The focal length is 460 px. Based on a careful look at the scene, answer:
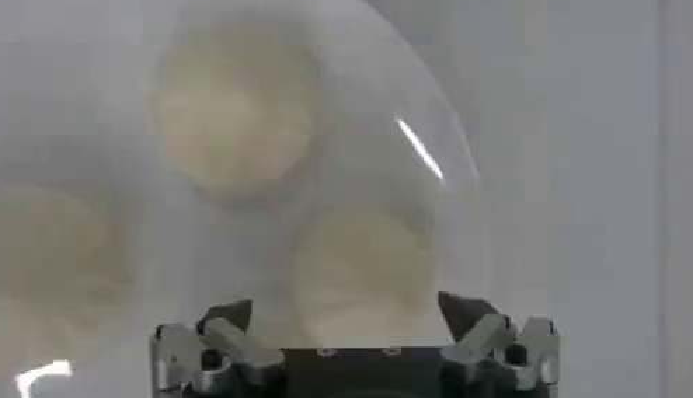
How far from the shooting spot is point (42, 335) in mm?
196

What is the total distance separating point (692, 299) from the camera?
342 mm

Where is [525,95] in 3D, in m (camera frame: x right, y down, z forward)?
(0.118, -0.068, 0.307)

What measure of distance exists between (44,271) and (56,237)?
1.6 cm

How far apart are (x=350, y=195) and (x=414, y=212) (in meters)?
0.038

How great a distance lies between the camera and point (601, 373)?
12.98 inches

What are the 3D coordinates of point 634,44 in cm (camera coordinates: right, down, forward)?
(21.5, -11.6, 34.7)

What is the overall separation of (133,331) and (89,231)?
2.02 inches

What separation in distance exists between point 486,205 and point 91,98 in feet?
0.752

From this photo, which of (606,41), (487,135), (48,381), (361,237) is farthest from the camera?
(606,41)

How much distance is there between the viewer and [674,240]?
1.159 feet

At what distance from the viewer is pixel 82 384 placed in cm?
20.3

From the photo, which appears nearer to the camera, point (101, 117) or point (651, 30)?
point (101, 117)

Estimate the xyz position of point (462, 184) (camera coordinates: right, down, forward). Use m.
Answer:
(0.064, -0.008, 0.259)

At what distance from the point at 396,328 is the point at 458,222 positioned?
2.71 inches

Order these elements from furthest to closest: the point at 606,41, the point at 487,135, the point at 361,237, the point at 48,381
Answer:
the point at 606,41, the point at 487,135, the point at 361,237, the point at 48,381

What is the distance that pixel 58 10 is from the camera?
0.633 feet

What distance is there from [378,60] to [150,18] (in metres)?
0.114

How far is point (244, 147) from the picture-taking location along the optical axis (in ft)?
0.760

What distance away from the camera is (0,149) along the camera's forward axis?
190mm

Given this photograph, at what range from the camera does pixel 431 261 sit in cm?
26.3

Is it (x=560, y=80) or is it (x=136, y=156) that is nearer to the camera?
(x=136, y=156)

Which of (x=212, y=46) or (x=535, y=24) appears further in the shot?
(x=535, y=24)
